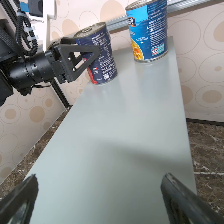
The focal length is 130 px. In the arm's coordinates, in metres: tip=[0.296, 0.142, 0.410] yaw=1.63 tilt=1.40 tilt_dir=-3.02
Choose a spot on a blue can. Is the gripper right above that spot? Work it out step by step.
Blue can: pixel (148, 34)
Spot straight below the gripper: (116, 206)
Gap right in the picture ~ 0.117 m
Gap up in the picture ~ 0.260 m
Picture right, in the arm's axes = (cos(yaw), sin(yaw)) = (cos(1.63), sin(1.63)) = (-0.059, 0.998)
Picture up, in the arm's axes = (-sin(yaw), cos(yaw)) = (-0.998, -0.059)
Move = gap right * picture right + gap up * picture up = 0.117 * (-0.059, 0.998) + 0.260 * (-0.998, -0.059) = (-0.266, 0.101) m
Target = tip + move = (0.296, 0.142) + (-0.266, 0.101) = (0.030, 0.243) m
Length of the move = sqrt((-0.266)**2 + 0.101**2) = 0.285 m
Lined up (within 0.02 m)? 0.285 >= 0.02, so no
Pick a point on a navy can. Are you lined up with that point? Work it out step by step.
Navy can: pixel (105, 60)
Spot straight below the gripper: (116, 206)
Gap right in the picture ~ 0.016 m, after correcting for the viewing angle (in raw pixels, the point is left of the landing spot)
Gap up in the picture ~ 0.239 m
Picture right, in the arm's axes = (cos(yaw), sin(yaw)) = (cos(1.63), sin(1.63)) = (-0.059, 0.998)
Picture up, in the arm's axes = (-sin(yaw), cos(yaw)) = (-0.998, -0.059)
Move = gap right * picture right + gap up * picture up = 0.016 * (-0.059, 0.998) + 0.239 * (-0.998, -0.059) = (-0.239, 0.002) m
Target = tip + move = (0.296, 0.142) + (-0.239, 0.002) = (0.057, 0.144) m
Length of the move = sqrt((-0.239)**2 + 0.002**2) = 0.239 m
Lined up (within 0.02 m)? 0.239 >= 0.02, so no
